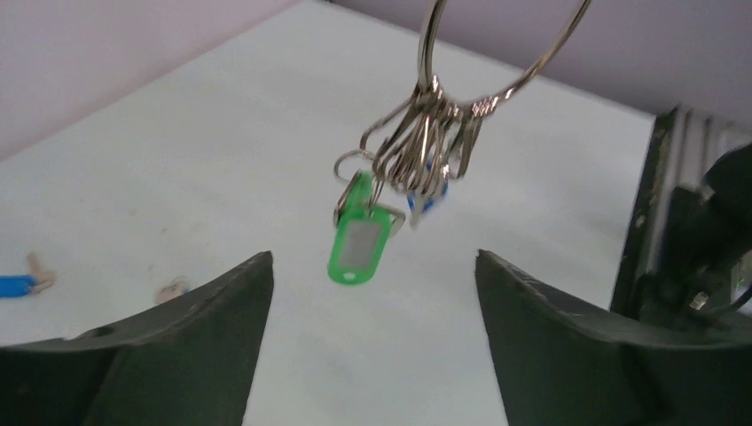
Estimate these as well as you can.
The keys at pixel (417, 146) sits 135mm from the camera.
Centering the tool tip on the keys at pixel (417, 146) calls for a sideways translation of 15mm right.
